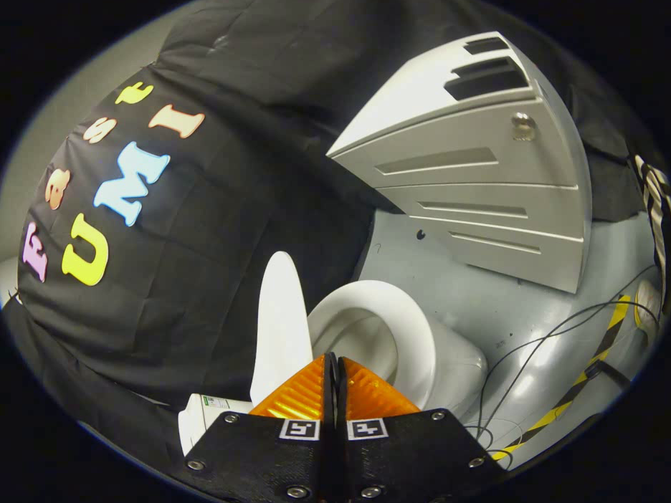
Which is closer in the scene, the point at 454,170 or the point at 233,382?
the point at 454,170

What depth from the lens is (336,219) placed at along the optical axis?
47.22 inches

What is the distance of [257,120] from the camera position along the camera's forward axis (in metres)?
0.91

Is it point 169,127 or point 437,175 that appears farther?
point 169,127

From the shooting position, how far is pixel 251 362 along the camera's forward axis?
0.94m

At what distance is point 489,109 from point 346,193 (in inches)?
44.59

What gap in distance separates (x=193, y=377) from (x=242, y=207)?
940mm

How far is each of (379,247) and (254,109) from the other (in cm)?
102.9

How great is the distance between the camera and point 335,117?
2.806 ft

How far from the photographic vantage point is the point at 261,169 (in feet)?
3.22

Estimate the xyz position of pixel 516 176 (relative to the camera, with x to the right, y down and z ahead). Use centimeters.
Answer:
(19.5, -9.6, 18.7)

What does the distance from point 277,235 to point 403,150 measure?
82.6cm

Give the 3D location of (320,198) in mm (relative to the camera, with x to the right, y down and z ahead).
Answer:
(-74, -308, 1150)

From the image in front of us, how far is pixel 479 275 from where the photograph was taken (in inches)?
25.41

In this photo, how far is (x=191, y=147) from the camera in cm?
81.5

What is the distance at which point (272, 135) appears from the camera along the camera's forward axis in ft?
3.16

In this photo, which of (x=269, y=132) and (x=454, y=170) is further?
(x=269, y=132)

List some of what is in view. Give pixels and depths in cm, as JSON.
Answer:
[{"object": "pale floor", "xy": [519, 313], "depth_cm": 46.6}]
